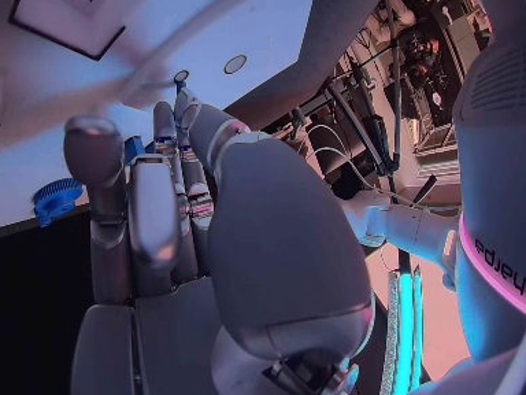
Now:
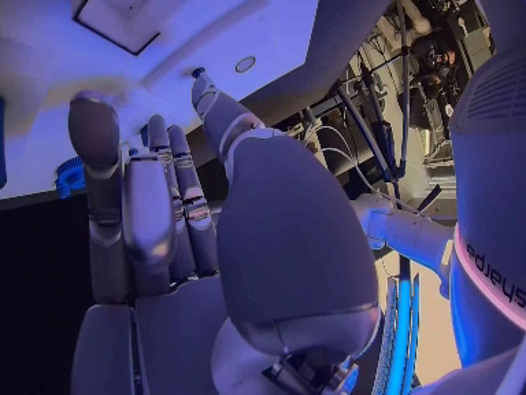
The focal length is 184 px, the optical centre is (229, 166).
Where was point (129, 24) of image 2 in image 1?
[90, 21]
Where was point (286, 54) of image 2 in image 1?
[279, 50]
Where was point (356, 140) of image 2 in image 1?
[349, 136]
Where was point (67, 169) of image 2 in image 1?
[44, 196]
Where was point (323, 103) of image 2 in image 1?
[313, 101]
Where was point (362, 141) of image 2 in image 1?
[354, 137]
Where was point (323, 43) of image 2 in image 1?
[317, 38]
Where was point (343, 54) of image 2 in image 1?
[336, 49]
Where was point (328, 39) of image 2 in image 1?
[322, 33]
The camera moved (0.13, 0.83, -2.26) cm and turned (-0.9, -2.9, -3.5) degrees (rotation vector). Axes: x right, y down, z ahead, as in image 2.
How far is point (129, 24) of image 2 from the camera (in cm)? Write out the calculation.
Same point in image 1: (90, 21)
Lens distortion: too large to triangulate
Estimated depth ≈ 7.1 cm
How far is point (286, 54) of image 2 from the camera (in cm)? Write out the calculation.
Same point in image 1: (279, 50)
Lens distortion: too large to triangulate
Estimated depth ≈ 20.4 cm
